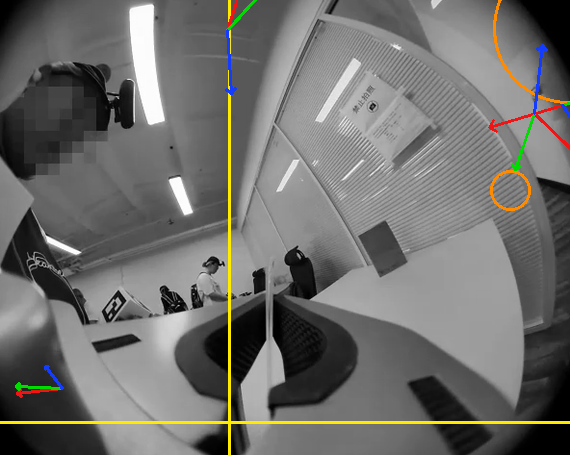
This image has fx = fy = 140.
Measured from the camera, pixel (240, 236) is 14.2 ft away.
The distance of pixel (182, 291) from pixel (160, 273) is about 2.7 ft.
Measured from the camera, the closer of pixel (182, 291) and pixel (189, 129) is pixel (189, 129).
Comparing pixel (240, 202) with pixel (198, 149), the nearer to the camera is pixel (198, 149).
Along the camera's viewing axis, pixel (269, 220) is 7.8 ft out.
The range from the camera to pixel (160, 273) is 10.1 ft.
